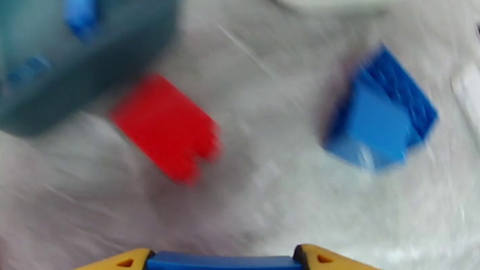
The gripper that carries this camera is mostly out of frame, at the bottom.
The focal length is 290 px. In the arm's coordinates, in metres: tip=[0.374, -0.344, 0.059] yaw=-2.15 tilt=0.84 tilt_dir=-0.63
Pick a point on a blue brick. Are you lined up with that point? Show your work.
Blue brick: pixel (370, 132)
Going straight down, the gripper lands at: (231, 259)
Gap right in the picture ≈ 0.073 m
Gap up in the picture ≈ 0.053 m
Picture right, in the arm's axes = (cos(yaw), sin(yaw)) = (cos(-2.15), sin(-2.15)) = (-0.547, -0.837)
Picture up, in the arm's axes = (-sin(yaw), cos(yaw)) = (0.837, -0.547)
Move = gap right * picture right + gap up * picture up = 0.073 * (-0.547, -0.837) + 0.053 * (0.837, -0.547) = (0.004, -0.090) m
Goal = tip + move = (0.374, -0.344) + (0.004, -0.090) = (0.378, -0.434) m
Length of the move = sqrt(0.004^2 + (-0.090)^2) = 0.090 m
Lined up (within 0.02 m)? 0.090 >= 0.02, so no
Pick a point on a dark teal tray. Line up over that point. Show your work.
Dark teal tray: pixel (13, 22)
Going straight down, the gripper lands at: (231, 259)
Gap right in the picture ≈ -0.173 m
Gap up in the picture ≈ 0.148 m
Picture right, in the arm's axes = (cos(yaw), sin(yaw)) = (cos(-2.15), sin(-2.15)) = (-0.547, -0.837)
Picture up, in the arm's axes = (-sin(yaw), cos(yaw)) = (0.837, -0.547)
Move = gap right * picture right + gap up * picture up = -0.173 * (-0.547, -0.837) + 0.148 * (0.837, -0.547) = (0.219, 0.064) m
Goal = tip + move = (0.374, -0.344) + (0.219, 0.064) = (0.593, -0.280) m
Length of the move = sqrt(0.219^2 + 0.064^2) = 0.228 m
Lined up already (within 0.02 m)? 0.228 >= 0.02, so no
